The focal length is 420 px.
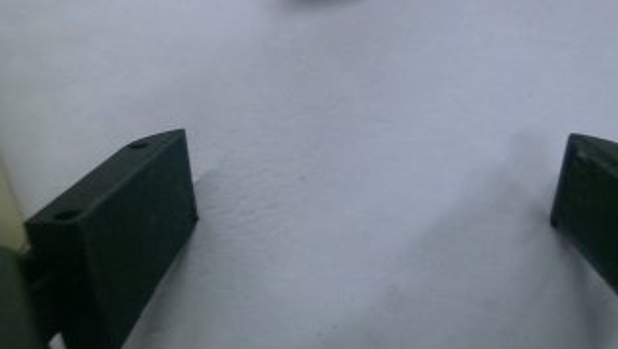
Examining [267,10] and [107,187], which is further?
[267,10]

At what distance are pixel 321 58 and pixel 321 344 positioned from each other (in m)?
0.07

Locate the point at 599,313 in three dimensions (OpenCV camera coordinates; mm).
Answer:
(64, 31, 87)

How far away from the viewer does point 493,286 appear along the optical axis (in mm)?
91

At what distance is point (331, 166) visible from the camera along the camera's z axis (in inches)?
4.14

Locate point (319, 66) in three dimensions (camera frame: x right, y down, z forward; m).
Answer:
(0.003, -0.031, 0.118)

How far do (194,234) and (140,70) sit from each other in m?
0.05

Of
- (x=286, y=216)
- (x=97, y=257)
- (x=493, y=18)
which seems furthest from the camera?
(x=493, y=18)

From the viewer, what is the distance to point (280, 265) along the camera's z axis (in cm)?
9.6

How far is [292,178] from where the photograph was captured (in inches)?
4.12

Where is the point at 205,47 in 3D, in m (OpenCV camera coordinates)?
(-0.029, -0.037, 0.123)

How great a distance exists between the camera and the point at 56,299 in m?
0.07

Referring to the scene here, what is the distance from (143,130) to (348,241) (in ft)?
0.20

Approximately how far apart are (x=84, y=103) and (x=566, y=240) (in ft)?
0.42

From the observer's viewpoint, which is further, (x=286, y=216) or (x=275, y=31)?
(x=275, y=31)

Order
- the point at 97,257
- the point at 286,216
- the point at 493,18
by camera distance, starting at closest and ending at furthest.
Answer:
the point at 97,257, the point at 286,216, the point at 493,18

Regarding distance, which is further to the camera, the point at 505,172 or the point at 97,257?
the point at 505,172

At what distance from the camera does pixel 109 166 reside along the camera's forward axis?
0.08 meters

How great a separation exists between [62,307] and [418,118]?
0.09 meters

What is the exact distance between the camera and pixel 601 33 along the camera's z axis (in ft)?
0.39

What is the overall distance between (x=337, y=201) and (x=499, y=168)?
0.138 ft

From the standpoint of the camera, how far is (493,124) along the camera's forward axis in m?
0.11

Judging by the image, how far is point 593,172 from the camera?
74mm
